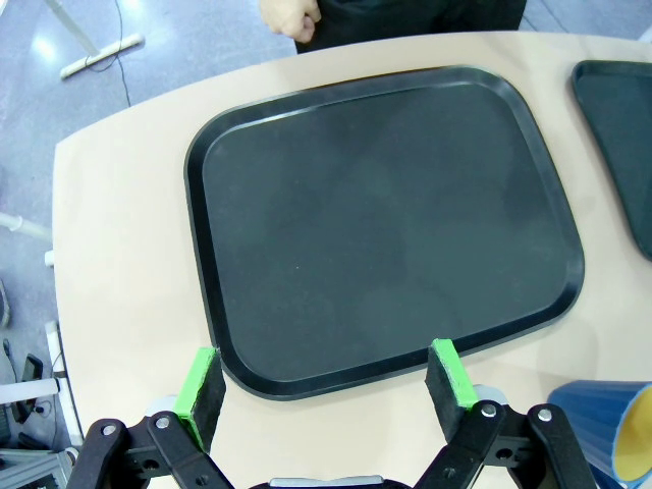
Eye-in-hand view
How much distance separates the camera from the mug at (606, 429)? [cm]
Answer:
17.8 cm
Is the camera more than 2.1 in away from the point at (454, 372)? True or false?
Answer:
True
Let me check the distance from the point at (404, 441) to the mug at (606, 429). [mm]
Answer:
168 mm
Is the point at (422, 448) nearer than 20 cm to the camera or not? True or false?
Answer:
False
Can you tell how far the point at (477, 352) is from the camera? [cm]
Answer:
28.0 cm
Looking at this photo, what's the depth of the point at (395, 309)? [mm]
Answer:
301 mm
